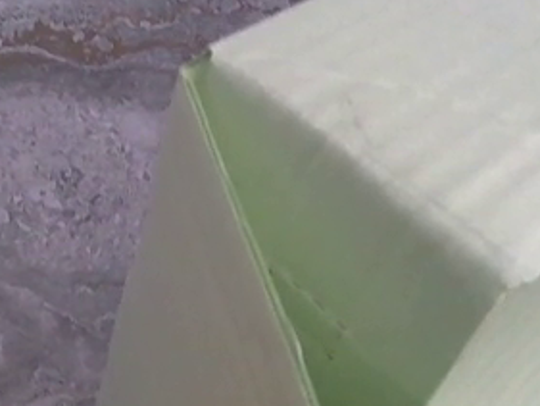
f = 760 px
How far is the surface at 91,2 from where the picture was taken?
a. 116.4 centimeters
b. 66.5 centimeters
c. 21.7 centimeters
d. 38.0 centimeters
c.
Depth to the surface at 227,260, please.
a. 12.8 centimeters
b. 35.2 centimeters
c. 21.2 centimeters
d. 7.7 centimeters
d.
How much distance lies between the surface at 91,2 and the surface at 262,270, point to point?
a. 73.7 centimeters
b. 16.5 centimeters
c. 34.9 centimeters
b.
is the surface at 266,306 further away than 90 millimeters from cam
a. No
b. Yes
a.
